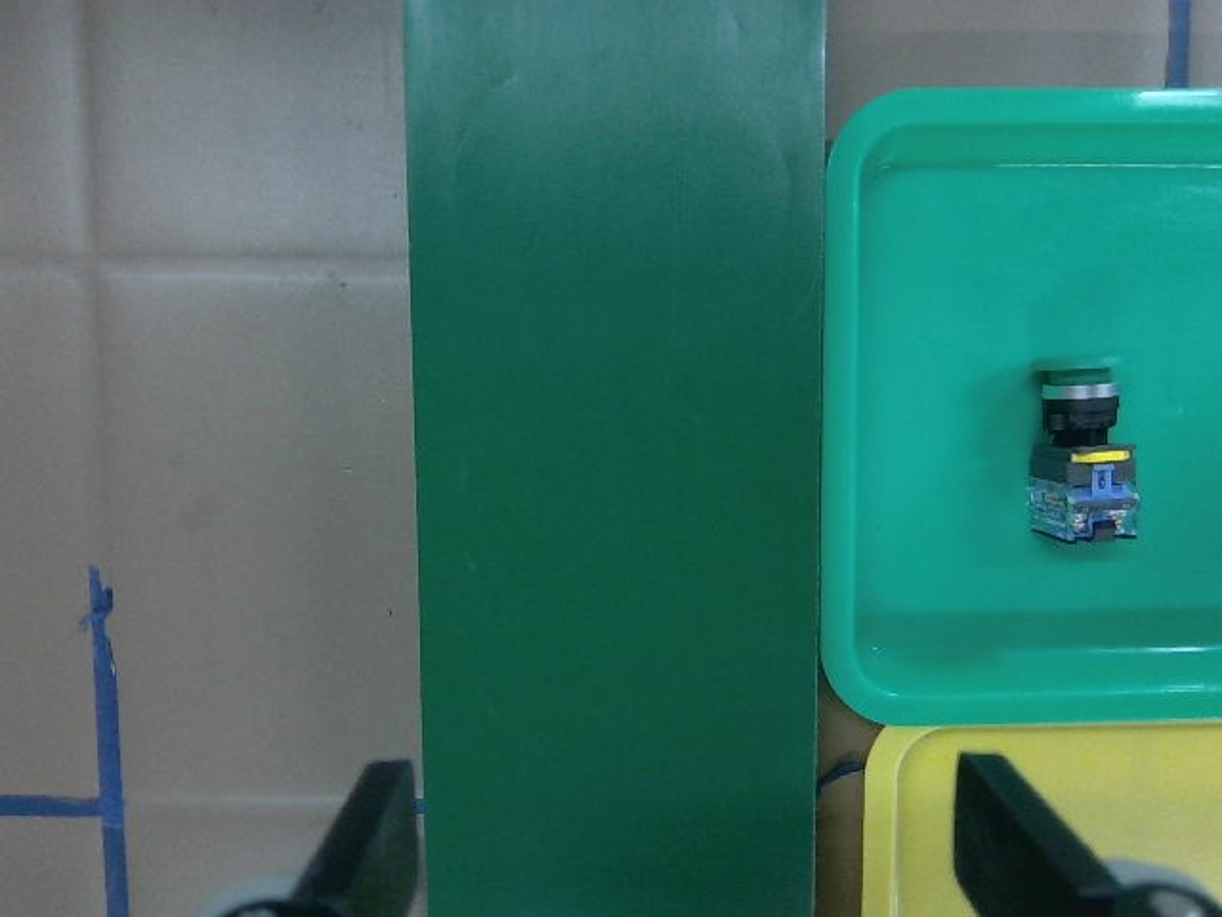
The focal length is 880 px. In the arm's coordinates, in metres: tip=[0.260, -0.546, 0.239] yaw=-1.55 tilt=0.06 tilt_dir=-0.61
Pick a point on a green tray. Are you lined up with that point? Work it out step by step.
Green tray: at (1016, 228)
Going straight down, the gripper lands at: (634, 594)
Offset right in the image ≈ 0.173 m
Offset up in the image ≈ 0.146 m
Image right, in the arm's axes = (cos(yaw), sin(yaw)) = (cos(-1.55), sin(-1.55)) = (0.021, -1.000)
Image up, in the arm's axes = (-sin(yaw), cos(yaw)) = (1.000, 0.021)
Move = offset right × image right + offset up × image up = 0.173 × (0.021, -1.000) + 0.146 × (1.000, 0.021) = (0.150, -0.170) m
New position = tip + move = (0.260, -0.546) + (0.150, -0.170) = (0.410, -0.716) m
Length of the move = √(0.150² + (-0.170)²) = 0.227 m
Lined up (within 0.02 m)? 0.227 ≥ 0.02, so no
